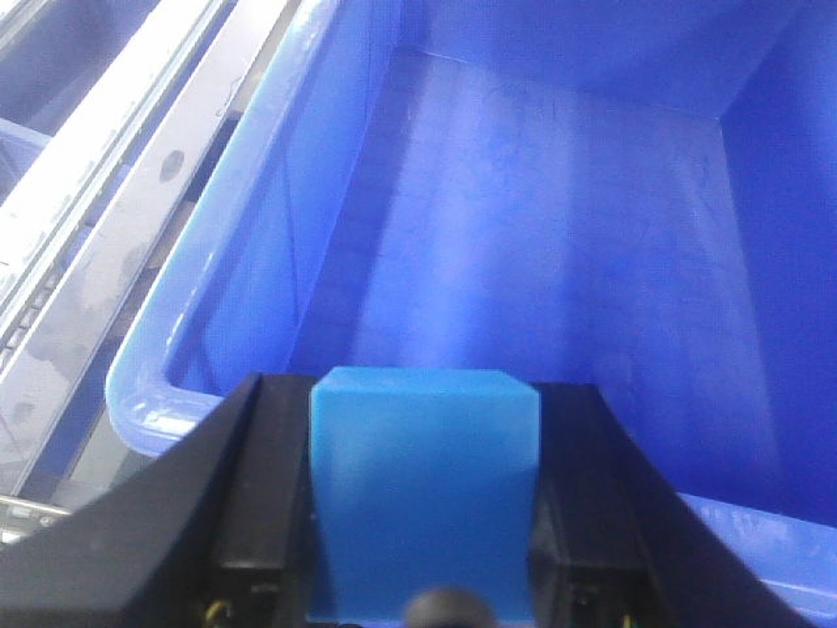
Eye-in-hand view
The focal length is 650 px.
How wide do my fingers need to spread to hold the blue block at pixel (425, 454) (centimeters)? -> 3.1
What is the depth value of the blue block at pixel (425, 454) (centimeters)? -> 9.1
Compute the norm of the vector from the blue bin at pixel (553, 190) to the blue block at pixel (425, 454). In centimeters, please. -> 44.2
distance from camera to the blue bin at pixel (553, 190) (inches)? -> 20.0
